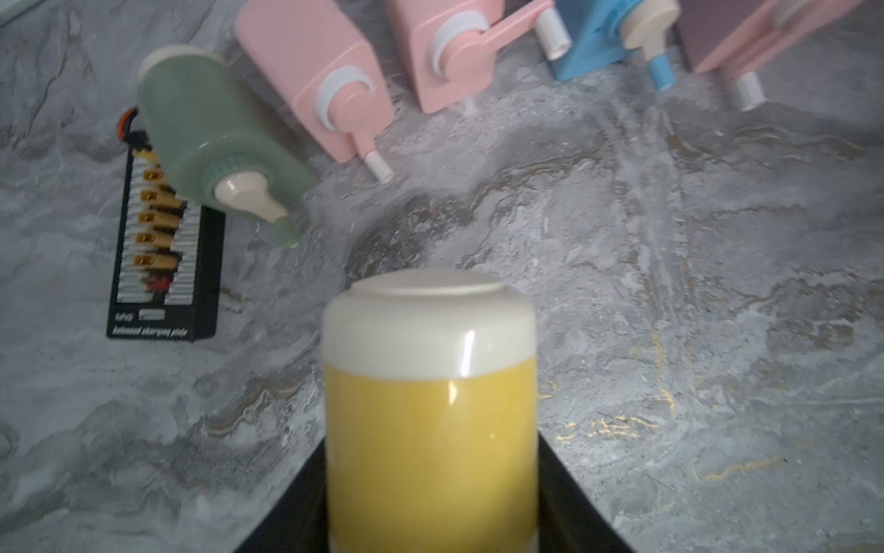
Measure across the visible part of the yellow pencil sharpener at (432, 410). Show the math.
Real size ≈ 4.7 cm
Endpoints: (325, 412), (536, 410)
Size in the image = sqrt((536 - 325)^2 + (412 - 410)^2) = 211 px
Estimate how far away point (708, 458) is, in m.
0.191
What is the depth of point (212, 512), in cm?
21.5
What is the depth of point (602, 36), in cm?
18.4
